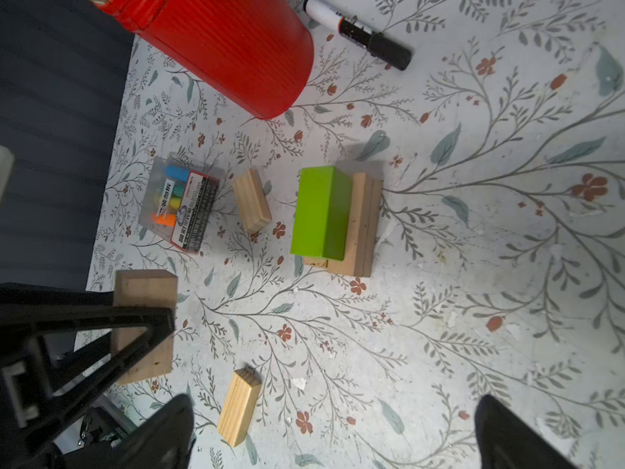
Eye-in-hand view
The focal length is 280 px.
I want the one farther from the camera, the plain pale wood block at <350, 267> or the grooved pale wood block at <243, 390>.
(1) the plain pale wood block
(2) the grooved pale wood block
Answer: (2)
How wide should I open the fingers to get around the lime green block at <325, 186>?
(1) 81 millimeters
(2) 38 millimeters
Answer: (2)
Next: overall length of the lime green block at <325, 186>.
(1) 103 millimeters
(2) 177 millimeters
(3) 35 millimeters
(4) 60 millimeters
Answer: (4)
